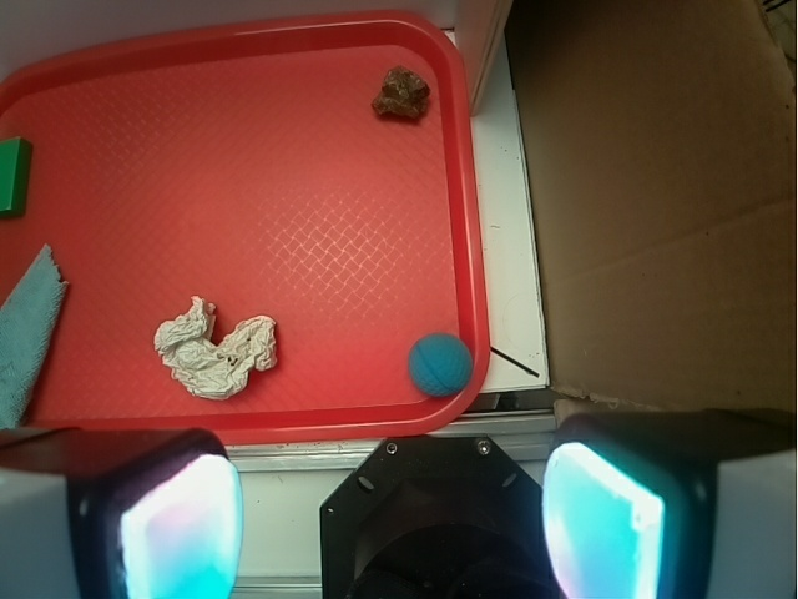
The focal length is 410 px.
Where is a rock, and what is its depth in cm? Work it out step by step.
Pixel: (402, 92)
Opposite edges: (381, 86), (427, 109)
Apparent size = √((427 - 381)² + (109 - 86)²) = 51 px
Physical size ≈ 3.7 cm
Distance from the camera = focal length · physical size / apparent size = 410 · 3.7 / 51 = 29.7 cm
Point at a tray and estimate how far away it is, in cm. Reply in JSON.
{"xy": [456, 224], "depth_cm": 29.1}
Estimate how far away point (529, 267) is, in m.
0.296
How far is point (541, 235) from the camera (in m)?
0.287
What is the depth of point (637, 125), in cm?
17.4
